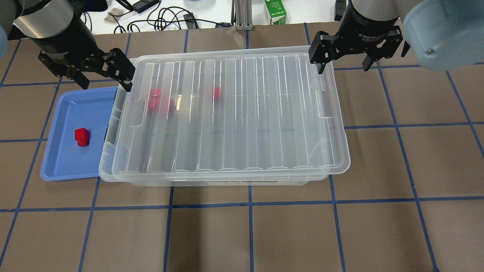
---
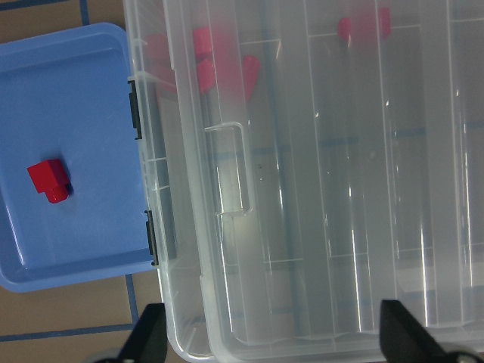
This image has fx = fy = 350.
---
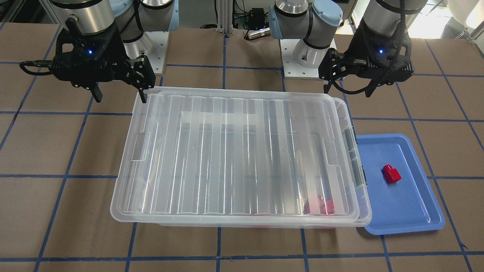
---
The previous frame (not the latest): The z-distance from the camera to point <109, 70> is 46.8cm.
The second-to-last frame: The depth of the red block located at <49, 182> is 47.0cm.
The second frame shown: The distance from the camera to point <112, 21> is 46.3cm.
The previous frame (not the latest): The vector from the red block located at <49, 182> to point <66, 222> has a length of 6.5cm.
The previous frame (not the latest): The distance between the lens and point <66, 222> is 49.9cm.
